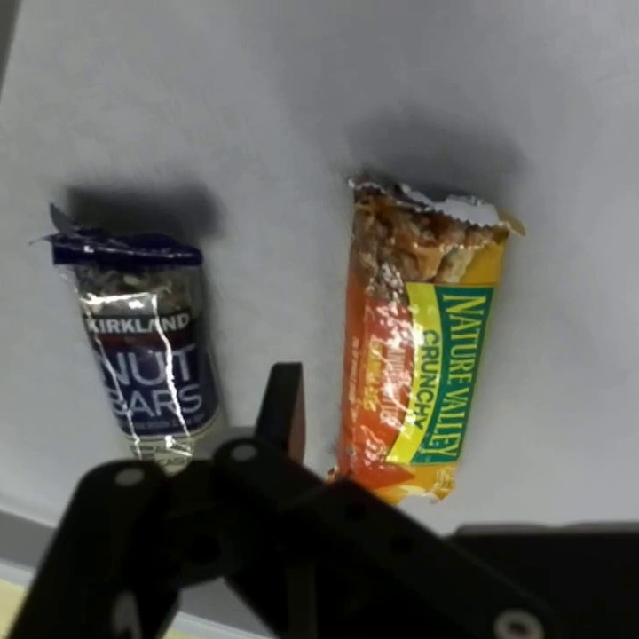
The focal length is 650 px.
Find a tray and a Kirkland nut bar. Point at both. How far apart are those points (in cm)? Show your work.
Tray: pixel (607, 221), depth ≈ 19.4 cm
Kirkland nut bar: pixel (142, 346), depth ≈ 19.5 cm
Offset in the image plane ≈ 14.5 cm
Depth offset = 19.5 − 19.4 = 0.1 cm
Total distance = √(offset in the image plane² + depth offset²) = √(14.5² + 0.1²) = 14.5 cm
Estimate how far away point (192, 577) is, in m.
0.11
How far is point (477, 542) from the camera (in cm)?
9.1
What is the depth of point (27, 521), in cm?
26.2
